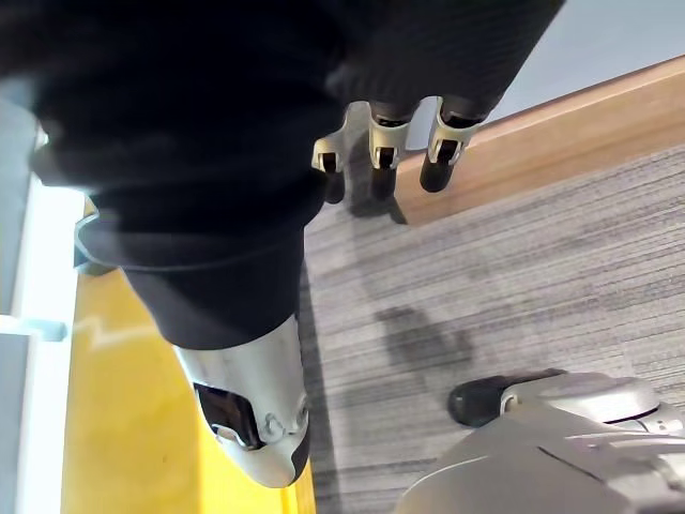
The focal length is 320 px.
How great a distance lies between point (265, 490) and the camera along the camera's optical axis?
404 mm

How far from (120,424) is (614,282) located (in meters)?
0.79

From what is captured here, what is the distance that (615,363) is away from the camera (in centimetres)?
47.6

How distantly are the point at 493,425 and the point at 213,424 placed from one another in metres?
0.17

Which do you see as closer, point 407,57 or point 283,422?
point 407,57

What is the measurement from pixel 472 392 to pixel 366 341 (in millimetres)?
193

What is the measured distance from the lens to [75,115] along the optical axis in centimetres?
4.6

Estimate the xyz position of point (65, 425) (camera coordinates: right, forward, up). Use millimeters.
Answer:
(-458, 543, -265)

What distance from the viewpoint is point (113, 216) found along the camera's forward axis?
57 mm

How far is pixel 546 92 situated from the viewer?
14.62 inches

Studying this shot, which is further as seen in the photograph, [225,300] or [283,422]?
[283,422]

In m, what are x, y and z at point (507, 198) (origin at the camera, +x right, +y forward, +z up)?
(0.304, 0.576, 0.126)

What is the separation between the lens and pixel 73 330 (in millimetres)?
584

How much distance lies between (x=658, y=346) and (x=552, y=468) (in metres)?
0.52

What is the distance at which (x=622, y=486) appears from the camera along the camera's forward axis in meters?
0.10

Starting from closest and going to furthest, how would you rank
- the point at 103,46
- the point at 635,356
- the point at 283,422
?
the point at 103,46
the point at 283,422
the point at 635,356

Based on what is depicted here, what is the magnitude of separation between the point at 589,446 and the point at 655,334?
51.1 cm

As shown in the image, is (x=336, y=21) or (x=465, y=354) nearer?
(x=336, y=21)

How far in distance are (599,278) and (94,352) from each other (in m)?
0.83

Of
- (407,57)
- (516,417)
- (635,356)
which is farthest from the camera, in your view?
(635,356)

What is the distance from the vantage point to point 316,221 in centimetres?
70.3

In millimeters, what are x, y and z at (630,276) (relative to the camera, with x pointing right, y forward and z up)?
(447, 492, -11)

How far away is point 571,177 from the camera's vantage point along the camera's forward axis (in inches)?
21.59
